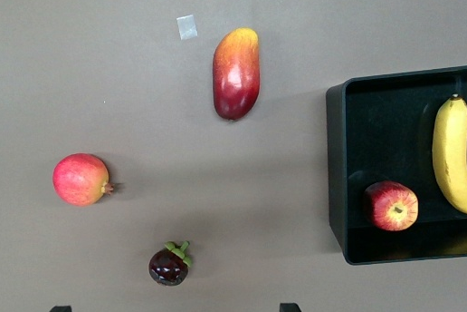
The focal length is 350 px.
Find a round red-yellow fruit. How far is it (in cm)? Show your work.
Pixel: (81, 179)
Edges: (54, 188), (107, 170)
Apparent size = √((107 − 54)² + (188 − 170)²) = 56 px
Real size ≈ 7.8 cm
Depth = focal length × real size / apparent size = 350 × 7.8 / 56 = 48.8 cm
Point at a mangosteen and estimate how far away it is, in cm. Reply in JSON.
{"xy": [170, 266], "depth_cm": 53.1}
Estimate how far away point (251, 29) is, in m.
0.462
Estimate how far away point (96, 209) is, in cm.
56.7
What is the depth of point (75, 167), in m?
0.492
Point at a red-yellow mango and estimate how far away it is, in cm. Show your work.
Pixel: (235, 73)
Edges: (236, 29), (236, 120)
Apparent size = 120 − 29 = 91 px
Real size ≈ 11.7 cm
Depth = focal length × real size / apparent size = 350 × 11.7 / 91 = 45.0 cm
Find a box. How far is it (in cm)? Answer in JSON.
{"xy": [340, 186], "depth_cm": 45.7}
